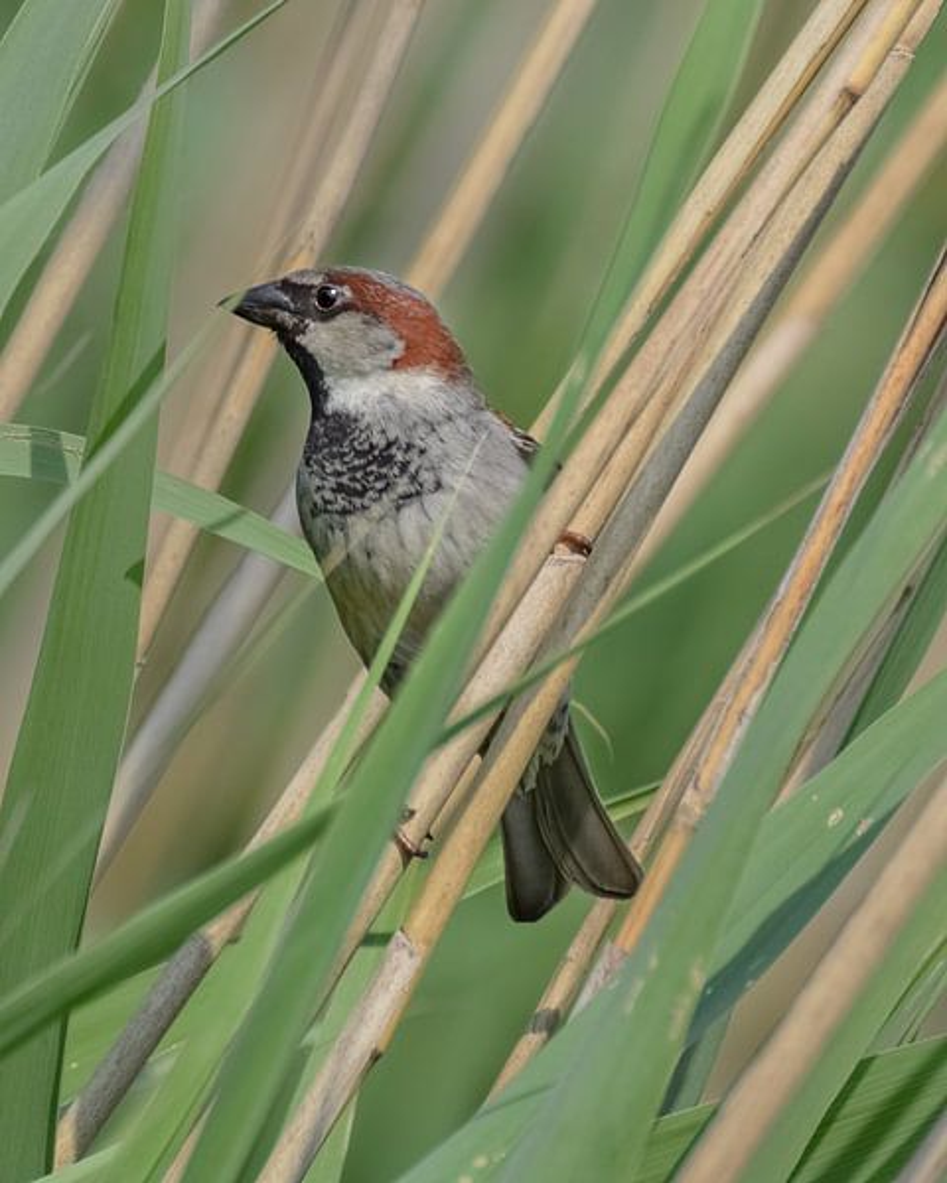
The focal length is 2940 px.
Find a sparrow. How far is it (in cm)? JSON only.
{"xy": [391, 509], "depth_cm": 66.4}
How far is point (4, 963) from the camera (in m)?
0.470
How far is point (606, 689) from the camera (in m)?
0.734
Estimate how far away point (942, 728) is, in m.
0.443
